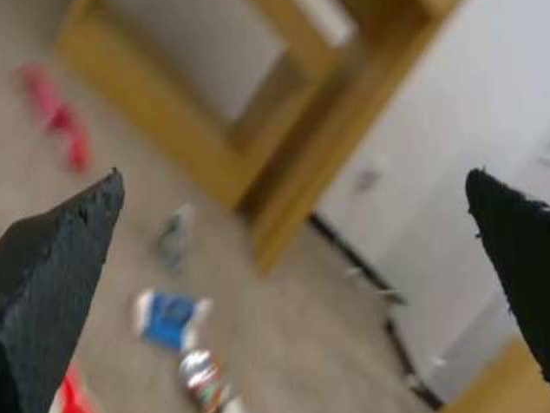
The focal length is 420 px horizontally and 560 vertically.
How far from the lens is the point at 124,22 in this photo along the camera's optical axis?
1284mm

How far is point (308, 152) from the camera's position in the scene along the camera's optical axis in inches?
47.82

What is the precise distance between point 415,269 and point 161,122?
1450mm

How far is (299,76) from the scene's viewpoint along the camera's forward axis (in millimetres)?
1227

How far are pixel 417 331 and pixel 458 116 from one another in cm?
72.9

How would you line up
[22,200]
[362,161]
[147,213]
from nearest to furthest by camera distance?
1. [22,200]
2. [147,213]
3. [362,161]

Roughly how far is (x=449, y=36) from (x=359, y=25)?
0.598 meters

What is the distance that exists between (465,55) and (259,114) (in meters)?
0.962

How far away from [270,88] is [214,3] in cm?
34.2

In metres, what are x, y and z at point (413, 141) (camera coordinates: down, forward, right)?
(-0.215, 1.850, 0.605)

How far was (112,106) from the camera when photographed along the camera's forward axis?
1082mm

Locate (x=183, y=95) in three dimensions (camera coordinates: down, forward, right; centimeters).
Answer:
(-25.7, 128.2, -28.4)

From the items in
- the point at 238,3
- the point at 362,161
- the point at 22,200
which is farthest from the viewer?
the point at 362,161

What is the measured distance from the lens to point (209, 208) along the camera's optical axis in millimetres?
1177

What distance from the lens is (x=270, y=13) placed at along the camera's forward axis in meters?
1.066

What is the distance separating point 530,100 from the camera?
1.884 metres

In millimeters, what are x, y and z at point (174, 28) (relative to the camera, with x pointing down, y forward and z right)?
(-485, 1493, -364)

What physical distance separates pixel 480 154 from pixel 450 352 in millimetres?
771

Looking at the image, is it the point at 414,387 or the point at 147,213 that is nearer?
the point at 147,213

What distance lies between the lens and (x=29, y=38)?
3.158ft

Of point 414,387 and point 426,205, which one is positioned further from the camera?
point 426,205

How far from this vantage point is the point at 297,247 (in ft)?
5.078

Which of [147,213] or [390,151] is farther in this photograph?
[390,151]
